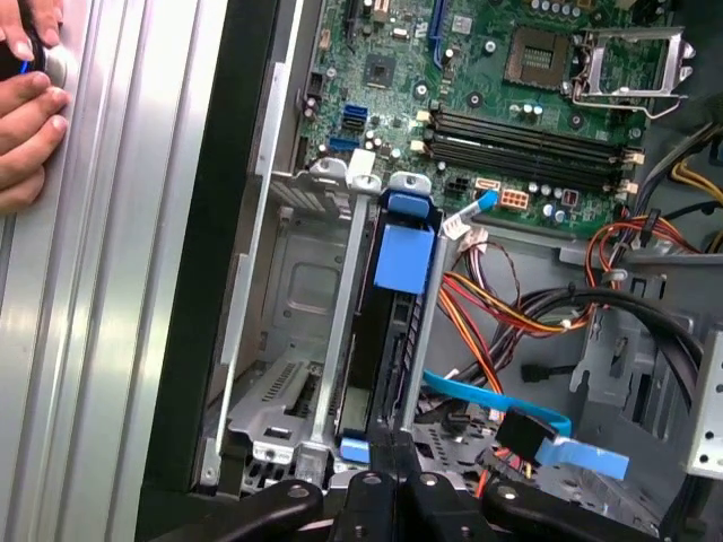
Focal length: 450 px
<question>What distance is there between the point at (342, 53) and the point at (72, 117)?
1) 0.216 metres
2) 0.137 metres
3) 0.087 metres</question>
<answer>1)</answer>
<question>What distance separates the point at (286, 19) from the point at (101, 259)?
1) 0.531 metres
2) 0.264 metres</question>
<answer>2)</answer>
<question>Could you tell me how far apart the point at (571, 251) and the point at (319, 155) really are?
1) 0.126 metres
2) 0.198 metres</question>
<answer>2)</answer>
